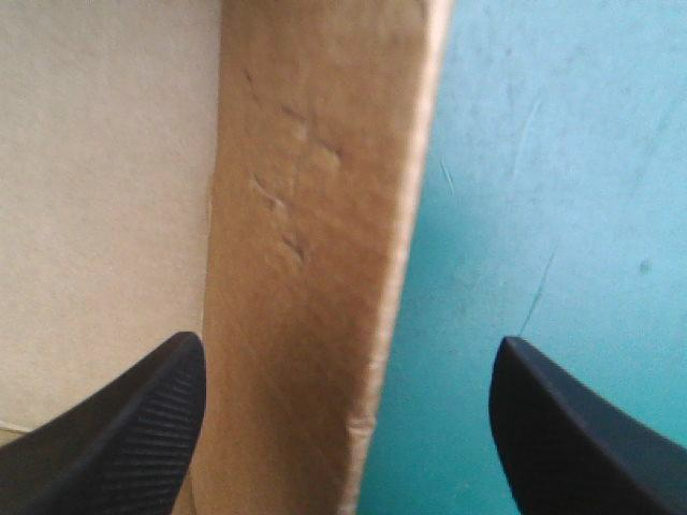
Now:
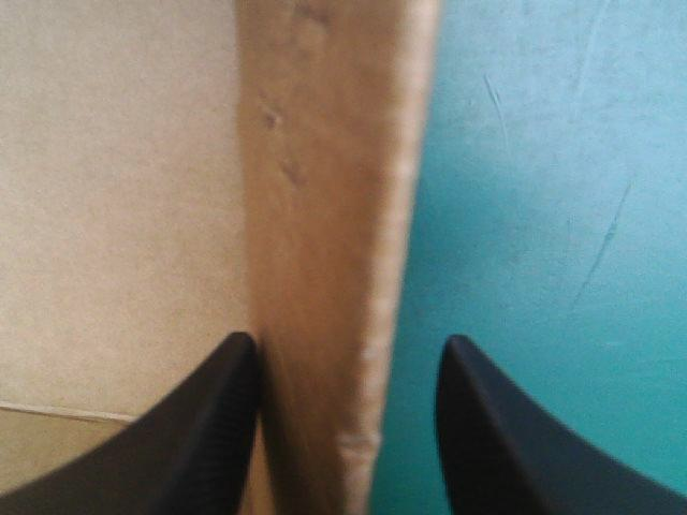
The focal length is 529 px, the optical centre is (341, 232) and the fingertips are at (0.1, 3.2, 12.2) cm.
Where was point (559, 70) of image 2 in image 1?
[499, 160]
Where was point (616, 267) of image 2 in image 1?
[543, 322]
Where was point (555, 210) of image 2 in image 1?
[495, 273]
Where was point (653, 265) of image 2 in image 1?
[572, 322]
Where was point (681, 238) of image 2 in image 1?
[593, 301]
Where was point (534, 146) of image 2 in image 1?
[478, 219]
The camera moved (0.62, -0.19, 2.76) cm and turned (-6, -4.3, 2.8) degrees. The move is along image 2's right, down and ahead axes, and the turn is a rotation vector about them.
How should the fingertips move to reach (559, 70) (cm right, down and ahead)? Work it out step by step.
Same point in image 1: (499, 160)
Lens distortion: small
Corrected for the turn = (499, 160) rotated by (6, 4.3, -2.8) degrees = (542, 91)
Parallax in y = 91 - 70 = 21 px
Pixels from centre = 91 - 232 = -141 px
Depth = (focal length × move down - pixels from centre × move ahead) / parallax = (529 × (-0.19) - (-141) × 2.76) / 21 = (-100.51 - (-389.16)) / 21 = 288.65 / 21 = 13.7 cm
Right of the camera = (x - centre x) × depth / focal length = (559 - 341) × 13.7 / 529 = 5.6 cm
Down from the camera = (y - centre y) × depth / focal length = (70 - 232) × 13.7 / 529 = -4.2 cm
From the fingertips = (right, down, depth) - fingertips = (5.6, -4.2, 13.7) - (0.1, 3.2, 12.2) = (5.5, -7.4, 1.5) cm
Between the fingers? no
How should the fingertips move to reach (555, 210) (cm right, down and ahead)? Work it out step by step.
Same point in image 1: (495, 273)
Lens distortion: small, but there's too little parallax to triangulate reliably
Depth by eye ≈ 15.2 cm
Right of the camera = (x - centre x) × depth / focal length = (555 - 341) × 15.2 / 529 = 6.1 cm
Down from the camera = (y - centre y) × depth / focal length = (210 - 232) × 15.2 / 529 = -0.6 cm
From the fingertips = (right, down, depth) - fingertips = (6.1, -0.6, 15.2) - (0.1, 3.2, 12.2) = (6.0, -3.8, 3.0) cm
Between the fingers? no
